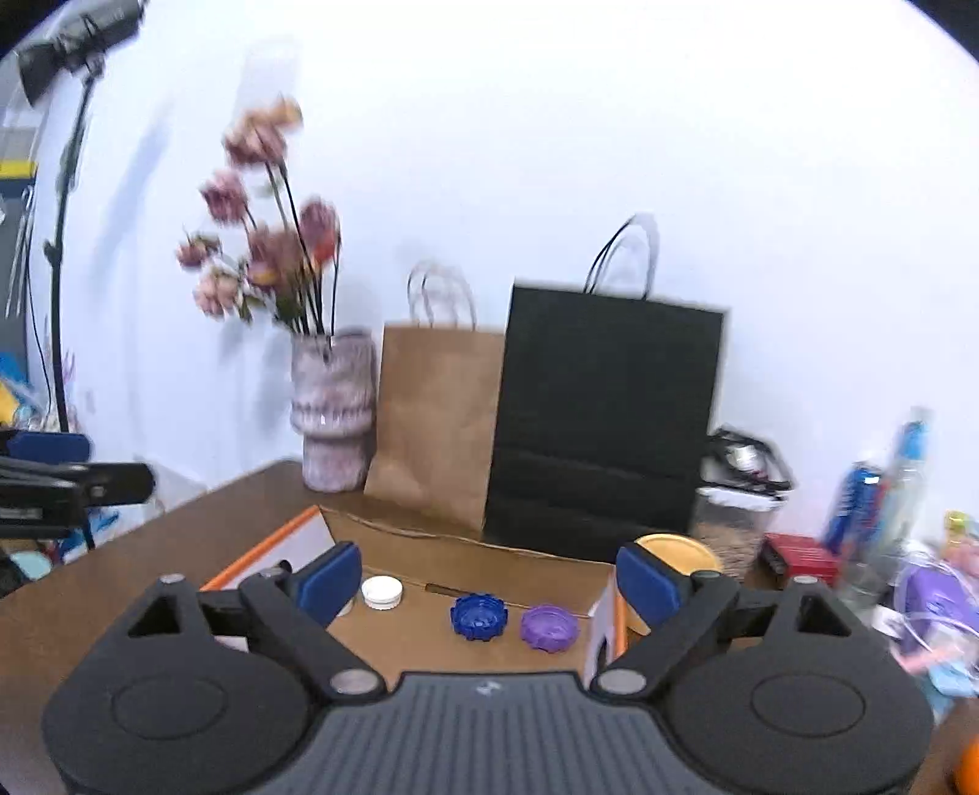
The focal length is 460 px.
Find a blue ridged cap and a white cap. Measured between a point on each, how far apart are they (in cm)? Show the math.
Blue ridged cap: pixel (480, 616), depth: about 39.8 cm
White cap: pixel (380, 592), depth: about 42.7 cm
Difference across the image: about 10.0 cm
Depth difference = 42.7 - 39.8 = 2.9 cm
Distance = sqrt(difference across the image^2 + depth difference^2) = sqrt(10.0^2 + 2.9^2) = 10.4 cm
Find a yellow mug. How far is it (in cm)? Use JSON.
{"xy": [673, 548], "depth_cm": 44.7}
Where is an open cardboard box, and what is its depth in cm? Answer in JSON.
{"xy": [464, 550], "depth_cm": 44.9}
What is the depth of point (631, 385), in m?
0.482
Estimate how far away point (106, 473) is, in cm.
13.8
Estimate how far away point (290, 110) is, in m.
0.352
